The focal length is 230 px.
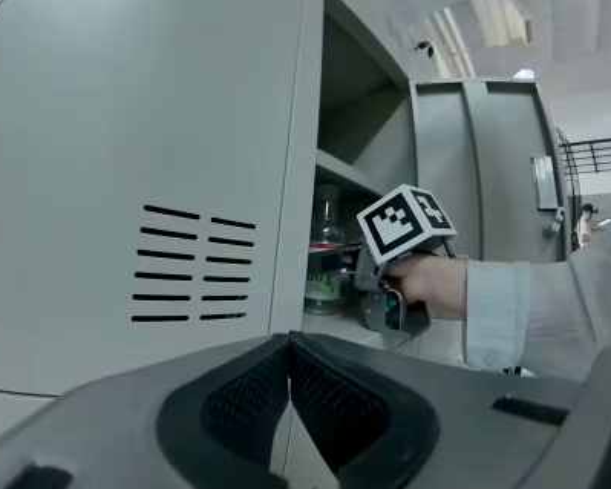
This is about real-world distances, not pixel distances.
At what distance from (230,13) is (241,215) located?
0.15 m

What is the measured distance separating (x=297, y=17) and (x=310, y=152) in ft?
0.46

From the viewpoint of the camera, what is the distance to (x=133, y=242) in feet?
0.30

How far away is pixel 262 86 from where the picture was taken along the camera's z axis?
139 mm

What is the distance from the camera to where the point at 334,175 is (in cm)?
29.7

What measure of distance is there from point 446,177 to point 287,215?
324 millimetres

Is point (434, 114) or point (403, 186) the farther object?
point (434, 114)

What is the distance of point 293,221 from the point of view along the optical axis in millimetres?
164

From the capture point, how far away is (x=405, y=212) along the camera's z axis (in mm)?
230

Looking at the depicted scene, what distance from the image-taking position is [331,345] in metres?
0.10

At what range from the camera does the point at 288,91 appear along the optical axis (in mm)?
156

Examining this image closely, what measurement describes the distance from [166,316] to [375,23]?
1.560 ft

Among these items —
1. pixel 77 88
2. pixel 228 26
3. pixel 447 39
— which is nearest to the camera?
pixel 77 88

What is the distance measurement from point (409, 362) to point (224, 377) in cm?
6.8

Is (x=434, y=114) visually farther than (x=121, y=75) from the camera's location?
Yes

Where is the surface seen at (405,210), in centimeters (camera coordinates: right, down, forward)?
(10.3, -3.3, 23.0)

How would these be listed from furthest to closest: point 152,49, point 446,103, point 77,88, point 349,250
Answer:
point 446,103 → point 349,250 → point 152,49 → point 77,88

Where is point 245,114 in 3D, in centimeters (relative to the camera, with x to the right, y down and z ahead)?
(-3.7, -8.4, 13.1)

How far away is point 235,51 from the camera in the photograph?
121 millimetres

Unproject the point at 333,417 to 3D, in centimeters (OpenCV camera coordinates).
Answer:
(1.2, 6.7, 8.1)

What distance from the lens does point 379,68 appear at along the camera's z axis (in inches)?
13.47

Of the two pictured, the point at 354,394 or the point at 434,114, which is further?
the point at 434,114

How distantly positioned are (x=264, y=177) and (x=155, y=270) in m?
0.09
